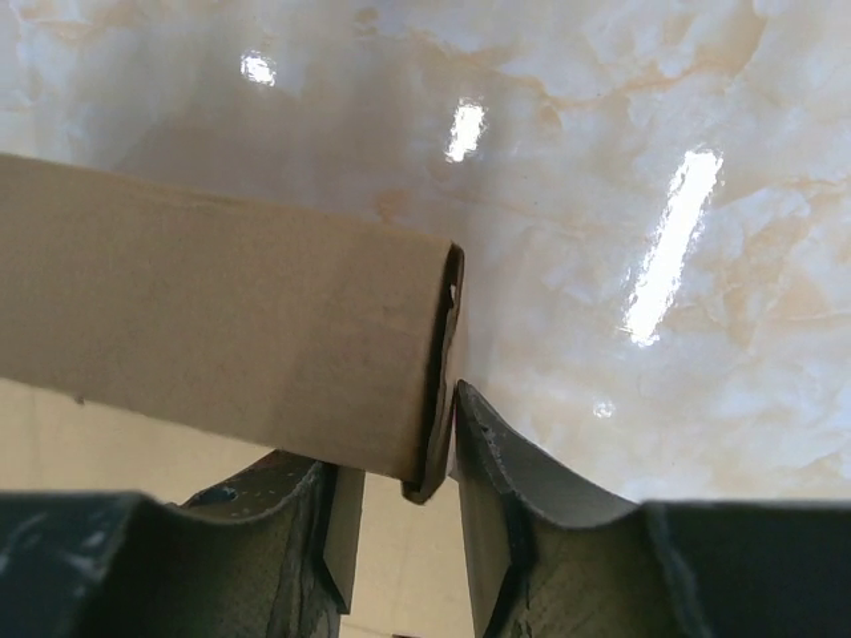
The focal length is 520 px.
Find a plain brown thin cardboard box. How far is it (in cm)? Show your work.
Pixel: (287, 328)
Endpoints: (200, 428), (245, 201)
Apparent size = √((245 − 200)² + (428 − 201)²) = 231 px
Actual size ≈ 4.8 cm
Depth = focal length × actual size / apparent size = 520 × 4.8 / 231 = 10.8 cm
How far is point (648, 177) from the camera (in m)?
0.163
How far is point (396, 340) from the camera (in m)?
0.104
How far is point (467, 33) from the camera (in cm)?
15.8
